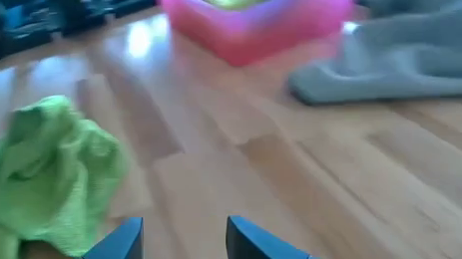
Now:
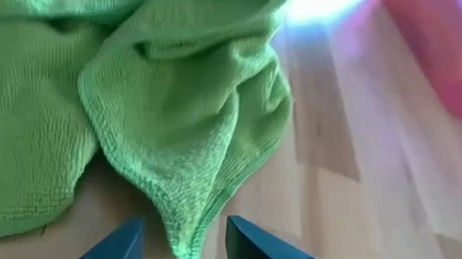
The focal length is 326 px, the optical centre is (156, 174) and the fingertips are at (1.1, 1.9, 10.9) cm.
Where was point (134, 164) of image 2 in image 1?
[37, 231]
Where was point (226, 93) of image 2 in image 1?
[69, 166]
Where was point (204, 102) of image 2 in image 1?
[61, 178]
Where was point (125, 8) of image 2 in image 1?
out of view
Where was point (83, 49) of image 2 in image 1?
out of view
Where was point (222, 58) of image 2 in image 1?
[59, 152]
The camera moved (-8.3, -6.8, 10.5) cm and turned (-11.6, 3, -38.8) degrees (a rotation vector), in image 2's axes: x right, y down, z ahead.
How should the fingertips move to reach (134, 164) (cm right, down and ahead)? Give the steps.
Match in image 1: (37, 231)
Lens distortion: small
Without the rotation = (37, 231) rotated by (11.6, -3, 38.8) degrees = (29, 75)
Disparity in x = 29 - 134 = -105 px
Pixels from centre = 29 - 156 = -127 px
Depth = (focal length * move right - pixels from centre * move ahead) / disparity = (326 * (-8.3) - (-127) * 10.5) / (-105) = (-2705.8 - (-1333.5)) / (-105) = -1372.3 / (-105) = 13.1 cm
Right of the camera = (x - centre x) * depth / focal length = (134 - 156) * 13.1 / 326 = -0.9 cm
Down from the camera = (y - centre y) * depth / focal length = (164 - 174) * 13.1 / 326 = -0.4 cm
Offset = (right, down, depth) - fingertips = (-0.9, -0.4, 13.1) - (1.1, 1.9, 10.9) = (-2.0, -2.3, 2.2) cm
Between the fingers? no
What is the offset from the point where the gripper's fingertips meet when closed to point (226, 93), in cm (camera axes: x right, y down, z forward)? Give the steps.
Match in image 1: (69, 166)
Lens distortion: small
Without the rotation = (69, 166) rotated by (11.6, -3, 38.8) degrees = (96, 41)
Disparity in x = 96 - 226 = -130 px
Pixels from centre = 96 - 156 = -60 px
Depth = (focal length * move right - pixels from centre * move ahead) / disparity = (326 * (-8.3) - (-60) * 10.5) / (-130) = (-2705.8 - (-630)) / (-130) = -2075.8 / (-130) = 16.0 cm
Right of the camera = (x - centre x) * depth / focal length = (226 - 156) * 16.0 / 326 = 3.4 cm
Down from the camera = (y - centre y) * depth / focal length = (93 - 174) * 16.0 / 326 = -4.0 cm
Offset = (right, down, depth) - fingertips = (3.4, -4.0, 16.0) - (1.1, 1.9, 10.9) = (2.3, -5.9, 5.1) cm
Between the fingers? no
